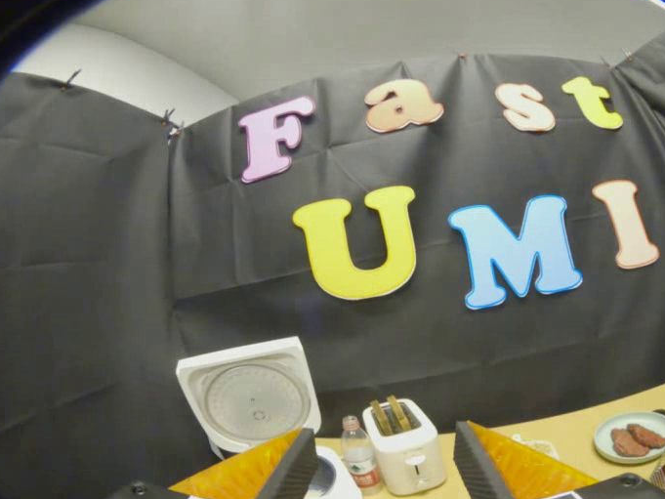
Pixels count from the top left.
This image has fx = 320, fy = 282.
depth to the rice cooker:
531 mm
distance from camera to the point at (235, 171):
1040 mm
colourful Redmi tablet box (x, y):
Colourful Redmi tablet box not visible
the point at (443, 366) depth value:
754 mm
